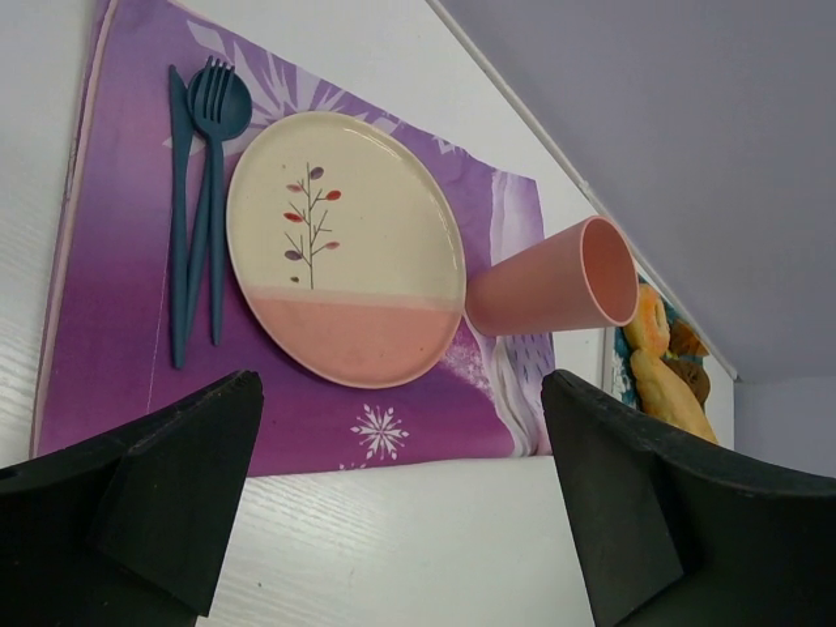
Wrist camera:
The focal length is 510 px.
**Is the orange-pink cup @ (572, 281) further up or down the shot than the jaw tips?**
up

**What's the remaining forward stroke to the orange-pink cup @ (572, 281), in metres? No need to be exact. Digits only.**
0.17

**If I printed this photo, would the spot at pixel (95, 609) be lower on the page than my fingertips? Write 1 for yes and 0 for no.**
1

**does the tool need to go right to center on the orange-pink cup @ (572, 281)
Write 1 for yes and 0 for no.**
1

